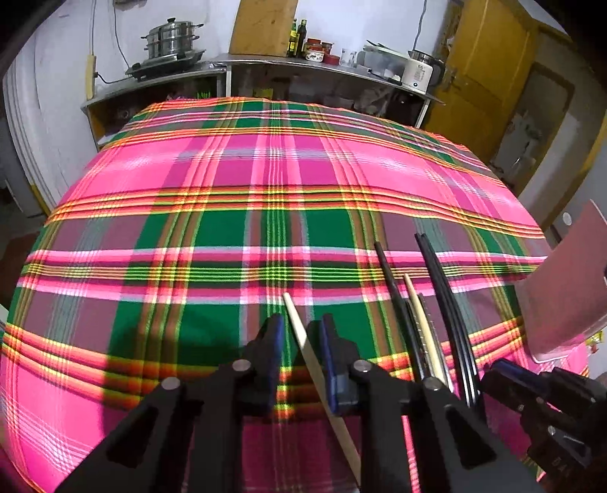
Which of the two, the point at x=395, y=161 or the point at x=480, y=298, is further from the camera? Answer: The point at x=395, y=161 is deeper.
From the camera's point of view, is the point at x=154, y=295 more than 0.054 m away? Answer: yes
What is the distance between the camera and the point at x=234, y=207 in metres? Answer: Roughly 0.170 m.
Please estimate how far the point at x=480, y=298 lies from the point at x=449, y=370. Give it in metres. Answer: Estimated: 0.079 m.
